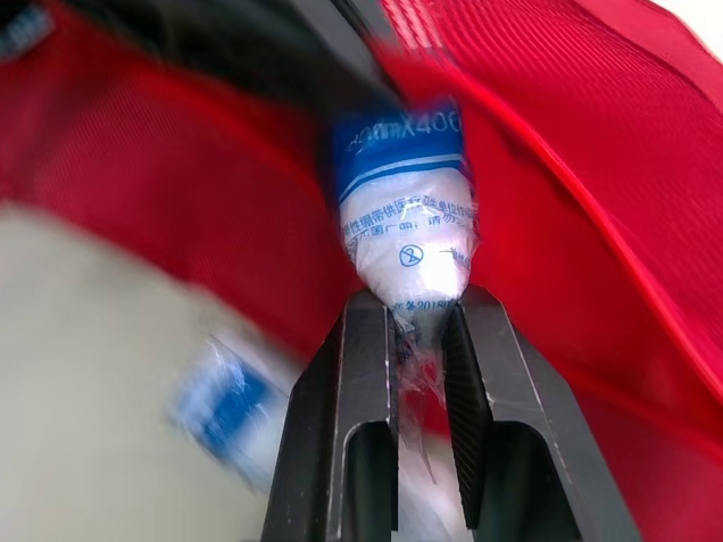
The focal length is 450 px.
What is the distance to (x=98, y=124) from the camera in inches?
4.72

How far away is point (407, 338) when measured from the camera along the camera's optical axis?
82mm

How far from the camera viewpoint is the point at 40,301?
0.400ft

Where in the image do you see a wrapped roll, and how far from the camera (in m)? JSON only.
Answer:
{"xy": [407, 215], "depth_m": 0.083}

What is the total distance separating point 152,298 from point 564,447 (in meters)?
0.112

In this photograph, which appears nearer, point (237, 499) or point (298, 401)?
point (298, 401)

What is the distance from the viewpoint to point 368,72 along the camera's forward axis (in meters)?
0.080

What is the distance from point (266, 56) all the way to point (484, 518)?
0.277 feet

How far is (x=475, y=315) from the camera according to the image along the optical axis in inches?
2.99

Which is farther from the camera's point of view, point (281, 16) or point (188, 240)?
point (188, 240)

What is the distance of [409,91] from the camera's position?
0.281 ft

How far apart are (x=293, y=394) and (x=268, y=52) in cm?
5.8

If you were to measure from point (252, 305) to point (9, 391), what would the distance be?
6.7 cm

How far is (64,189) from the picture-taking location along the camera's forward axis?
0.123m

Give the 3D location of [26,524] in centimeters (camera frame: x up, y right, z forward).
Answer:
(-6.3, -8.3, 10.7)

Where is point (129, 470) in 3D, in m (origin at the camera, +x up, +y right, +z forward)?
(-0.052, -0.061, 0.114)

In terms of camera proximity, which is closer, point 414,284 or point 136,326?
point 414,284

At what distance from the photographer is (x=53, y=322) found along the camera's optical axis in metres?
0.121
